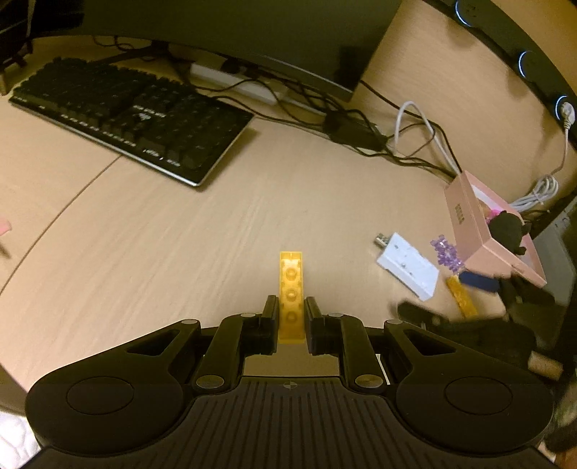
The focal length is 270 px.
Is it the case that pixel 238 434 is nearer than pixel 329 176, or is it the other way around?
pixel 238 434

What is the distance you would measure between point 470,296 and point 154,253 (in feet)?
1.285

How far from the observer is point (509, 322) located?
15.5 centimetres

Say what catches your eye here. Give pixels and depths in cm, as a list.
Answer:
- power strip [360, 126]: 42.8 cm
- charger [407, 265]: 27.7 cm
- pink box [468, 224]: 36.7 cm
- monitor [224, 32]: 28.3 cm
- black keyboard [133, 115]: 25.2 cm
- yellow brick [290, 294]: 15.1 cm

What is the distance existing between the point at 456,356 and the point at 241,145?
0.331 meters

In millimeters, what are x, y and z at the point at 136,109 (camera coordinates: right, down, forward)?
(-184, -155, 258)

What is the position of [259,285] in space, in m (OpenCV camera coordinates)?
(-0.026, 0.038, 0.225)

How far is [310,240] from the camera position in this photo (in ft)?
0.906

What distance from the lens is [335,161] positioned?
38.7 centimetres

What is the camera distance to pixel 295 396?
0.056 meters

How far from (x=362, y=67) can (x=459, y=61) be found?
0.231m

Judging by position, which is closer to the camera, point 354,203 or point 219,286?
point 219,286

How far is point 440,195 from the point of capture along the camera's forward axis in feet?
1.529

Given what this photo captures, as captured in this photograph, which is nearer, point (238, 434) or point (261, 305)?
point (238, 434)

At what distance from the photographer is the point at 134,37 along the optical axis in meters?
0.289

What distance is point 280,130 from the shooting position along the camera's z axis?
0.389 meters

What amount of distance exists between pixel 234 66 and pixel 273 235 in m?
0.349

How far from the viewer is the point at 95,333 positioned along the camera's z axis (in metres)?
0.149
